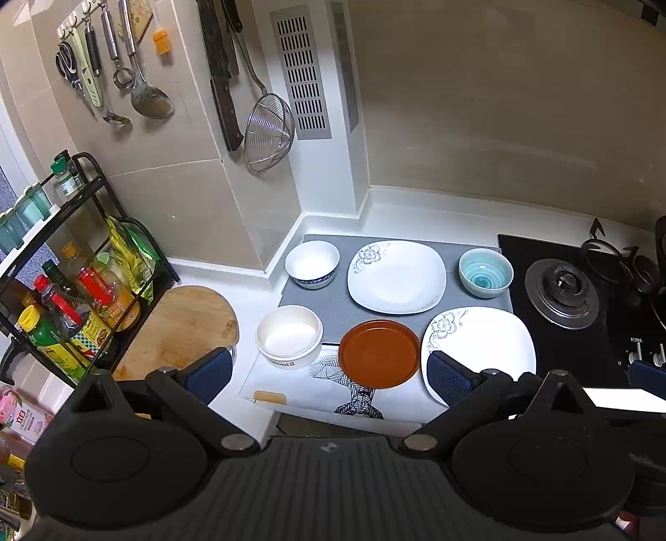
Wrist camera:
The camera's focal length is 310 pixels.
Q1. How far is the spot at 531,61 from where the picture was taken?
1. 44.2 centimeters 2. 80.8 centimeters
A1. 1. 44.2 centimeters

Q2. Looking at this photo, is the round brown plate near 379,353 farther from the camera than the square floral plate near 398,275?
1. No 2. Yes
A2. 1. No

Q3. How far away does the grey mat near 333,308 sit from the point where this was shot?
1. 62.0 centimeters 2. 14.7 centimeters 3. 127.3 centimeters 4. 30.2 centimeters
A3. 1. 62.0 centimeters

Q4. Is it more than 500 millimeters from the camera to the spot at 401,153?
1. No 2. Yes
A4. 2. Yes

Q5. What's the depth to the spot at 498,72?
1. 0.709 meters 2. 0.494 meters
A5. 2. 0.494 meters

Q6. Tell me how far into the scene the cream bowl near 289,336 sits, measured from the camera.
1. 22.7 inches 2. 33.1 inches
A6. 1. 22.7 inches

